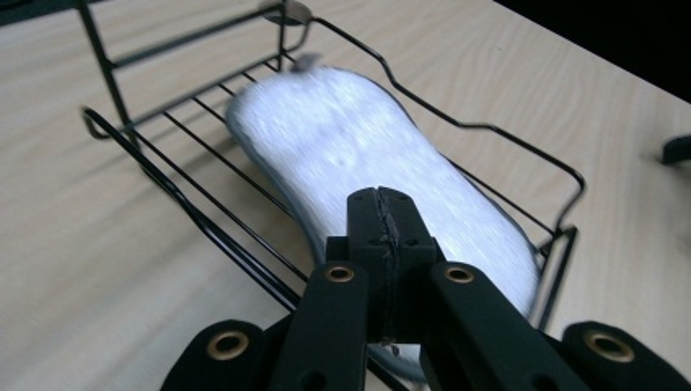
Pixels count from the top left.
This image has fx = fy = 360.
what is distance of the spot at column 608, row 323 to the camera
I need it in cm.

roughly 20.0 centimeters

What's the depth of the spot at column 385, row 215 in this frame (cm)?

roughly 9.4 centimeters

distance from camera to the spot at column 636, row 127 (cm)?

roughly 33.6 centimeters

